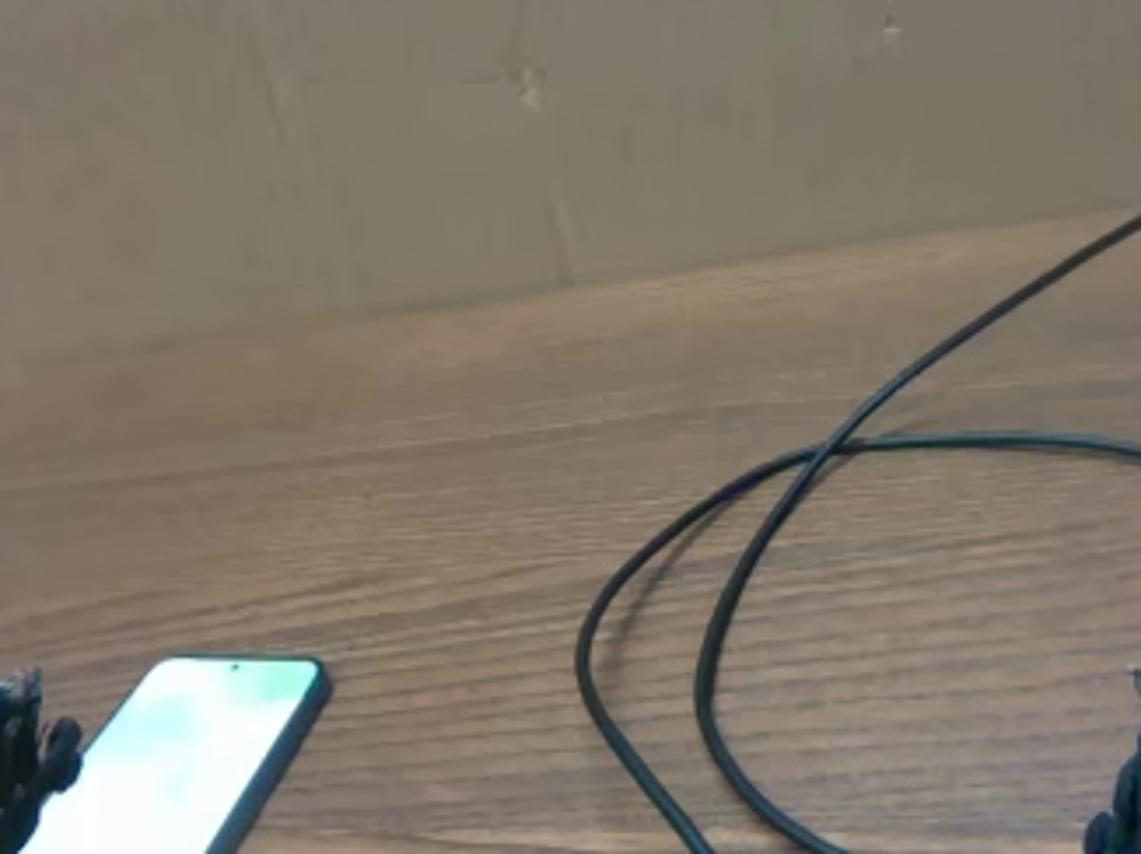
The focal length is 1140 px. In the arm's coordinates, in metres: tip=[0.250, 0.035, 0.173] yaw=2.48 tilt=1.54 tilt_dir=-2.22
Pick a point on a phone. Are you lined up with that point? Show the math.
Phone: at (194, 747)
Spot straight below the gripper: below the picture
Offset right in the picture ≈ -0.178 m
Offset up in the picture ≈ 0.199 m
Picture right, in the arm's axes = (cos(yaw), sin(yaw)) = (cos(2.48), sin(2.48)) = (-0.789, 0.614)
Picture up, in the arm's axes = (-sin(yaw), cos(yaw)) = (-0.614, -0.789)
Move = offset right * picture right + offset up * picture up = -0.178 * (-0.789, 0.614) + 0.199 * (-0.614, -0.789) = (0.018, -0.266) m
Goal = tip + move = (0.250, 0.035) + (0.018, -0.266) = (0.268, -0.231) m
Distance to move = sqrt(0.018^2 + (-0.266)^2) = 0.267 m
Lined up (within 0.02 m)? 0.267 >= 0.02, so no
